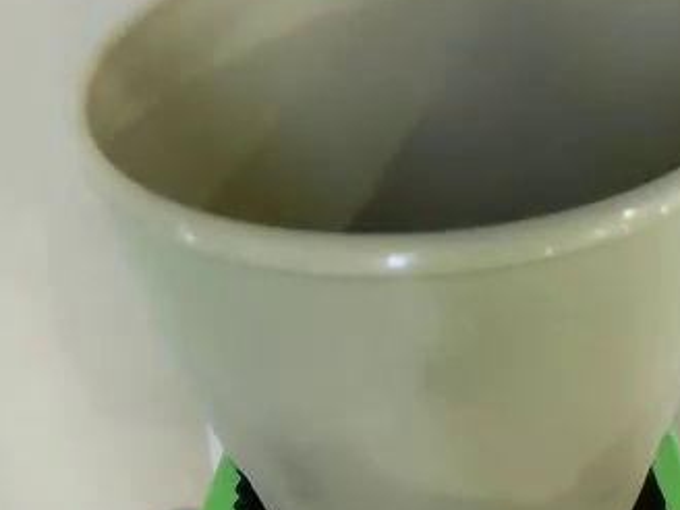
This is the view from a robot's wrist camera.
the surface at [96, 378] distance from lens: 12 inches
the surface at [152, 421] distance from lens: 12 inches
the surface at [25, 42] distance from lens: 12 inches
the surface at [96, 322] distance from lens: 12 inches
the surface at [25, 365] distance from lens: 12 inches
